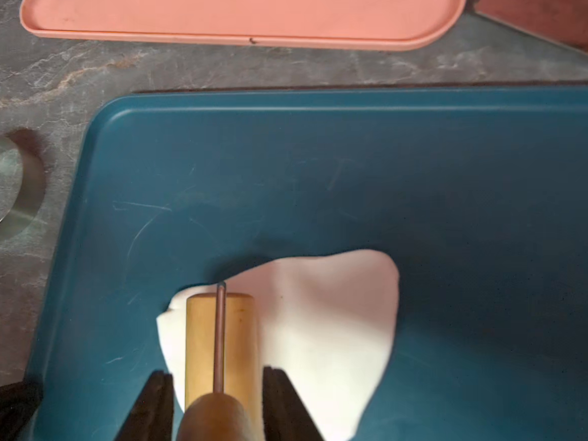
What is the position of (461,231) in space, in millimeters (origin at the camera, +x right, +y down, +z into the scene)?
(91, 5, 222)

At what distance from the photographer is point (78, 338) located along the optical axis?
216 mm

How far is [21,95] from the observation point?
26.7cm

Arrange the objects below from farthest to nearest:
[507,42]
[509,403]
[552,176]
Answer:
[507,42], [552,176], [509,403]

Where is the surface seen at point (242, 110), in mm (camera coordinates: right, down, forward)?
(-39, -76, 245)

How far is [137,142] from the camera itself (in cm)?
24.5

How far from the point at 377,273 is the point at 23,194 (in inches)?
10.23

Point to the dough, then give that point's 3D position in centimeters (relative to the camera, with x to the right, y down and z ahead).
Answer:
(322, 330), at (1.4, 5.7, 20.5)

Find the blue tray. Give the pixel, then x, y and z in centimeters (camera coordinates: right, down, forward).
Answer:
(470, 174), at (9.9, -2.7, 22.9)

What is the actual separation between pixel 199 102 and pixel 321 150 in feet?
0.317

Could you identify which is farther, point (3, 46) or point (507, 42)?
point (3, 46)

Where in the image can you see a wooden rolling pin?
[221, 336]

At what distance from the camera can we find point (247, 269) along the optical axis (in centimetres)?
22.1

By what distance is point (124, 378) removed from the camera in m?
0.210

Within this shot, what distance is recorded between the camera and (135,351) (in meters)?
0.213

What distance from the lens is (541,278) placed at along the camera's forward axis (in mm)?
216

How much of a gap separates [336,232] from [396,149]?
6.2cm

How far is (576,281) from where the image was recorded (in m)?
0.215

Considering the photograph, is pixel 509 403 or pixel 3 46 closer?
pixel 509 403

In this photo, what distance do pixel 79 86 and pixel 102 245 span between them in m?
0.145
